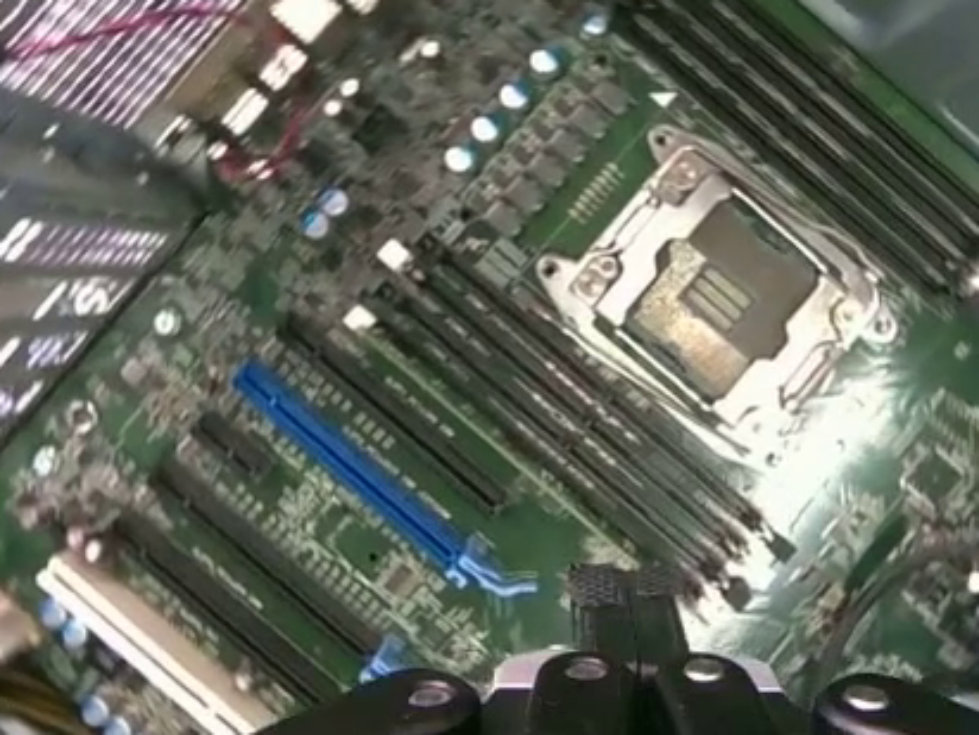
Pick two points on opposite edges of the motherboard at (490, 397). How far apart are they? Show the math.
Real size ≈ 26.1 cm
Edges: (176, 122), (805, 674)
Size in pixels = √((805 - 176)² + (674 - 122)²) = 837 px
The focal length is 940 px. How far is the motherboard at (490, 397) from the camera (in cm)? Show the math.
Depth = focal length · real size / size in pixels = 940 · 26.1 / 837 = 29.3 cm
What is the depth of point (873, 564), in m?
0.304
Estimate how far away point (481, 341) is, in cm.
30.1
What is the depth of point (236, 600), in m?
0.298
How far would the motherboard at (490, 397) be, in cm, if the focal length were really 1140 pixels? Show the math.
Depth = focal length · real size / size in pixels = 1140 · 26.1 / 837 = 35.5 cm
